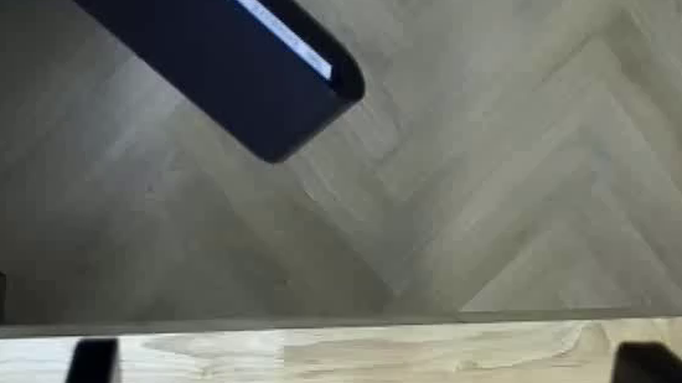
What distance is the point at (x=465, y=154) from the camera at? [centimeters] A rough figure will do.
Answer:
Approximately 148 cm.
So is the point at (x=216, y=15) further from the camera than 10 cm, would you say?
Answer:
Yes
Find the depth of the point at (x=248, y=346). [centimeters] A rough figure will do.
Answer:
The point at (x=248, y=346) sits about 64 cm away.
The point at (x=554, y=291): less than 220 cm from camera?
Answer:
Yes
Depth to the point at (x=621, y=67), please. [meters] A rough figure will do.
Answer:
It's about 1.55 m away.
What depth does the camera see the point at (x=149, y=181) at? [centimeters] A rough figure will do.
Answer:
130 cm or so.
